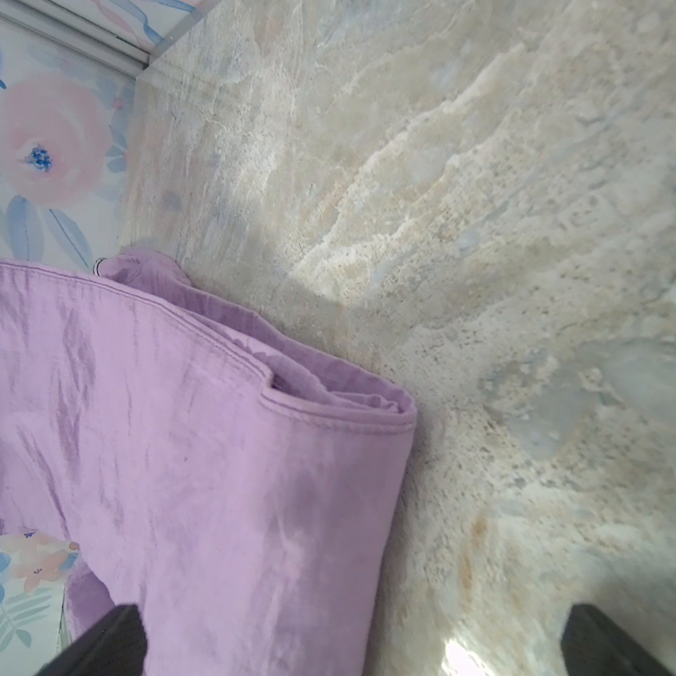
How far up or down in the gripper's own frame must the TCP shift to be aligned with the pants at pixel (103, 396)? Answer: 1.3 inches down.
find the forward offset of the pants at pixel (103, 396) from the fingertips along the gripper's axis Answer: 6.3 inches forward.
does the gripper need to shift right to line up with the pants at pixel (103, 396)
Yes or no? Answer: no
